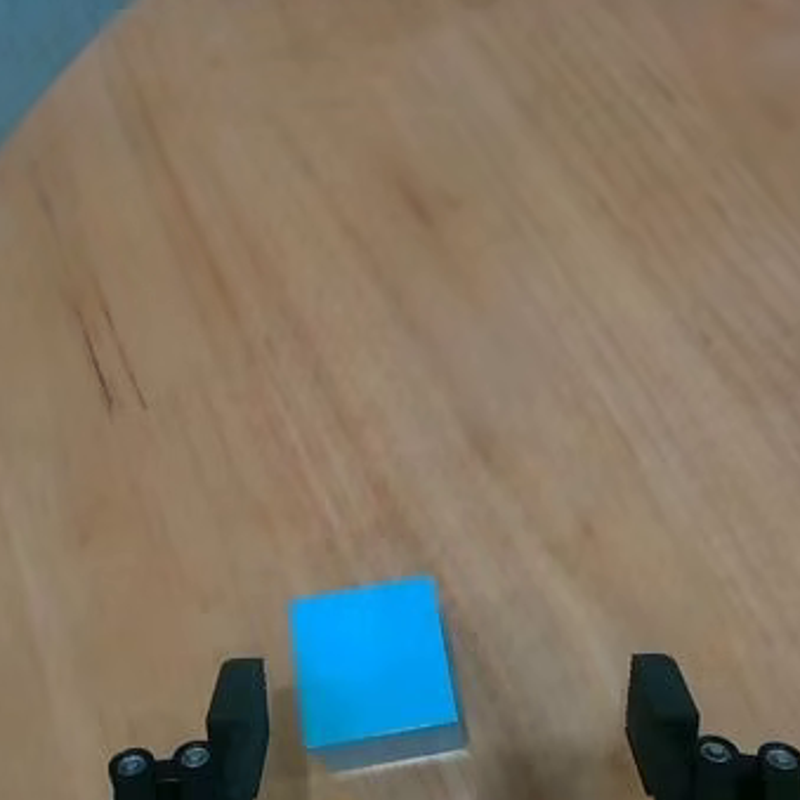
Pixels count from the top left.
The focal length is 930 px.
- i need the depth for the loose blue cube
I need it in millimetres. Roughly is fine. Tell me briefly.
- Depth: 181 mm.
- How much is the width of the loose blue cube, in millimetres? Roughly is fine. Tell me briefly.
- Maybe 31 mm.
